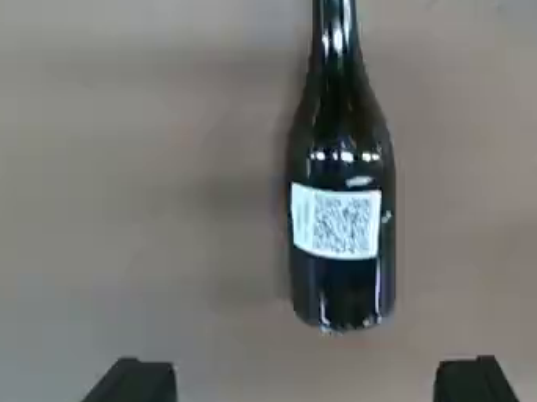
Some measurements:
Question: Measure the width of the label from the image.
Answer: approx. 6.4 centimetres

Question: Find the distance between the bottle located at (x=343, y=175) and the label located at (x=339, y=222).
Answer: approx. 3.4 centimetres

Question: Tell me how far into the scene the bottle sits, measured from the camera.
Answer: approx. 42.9 centimetres

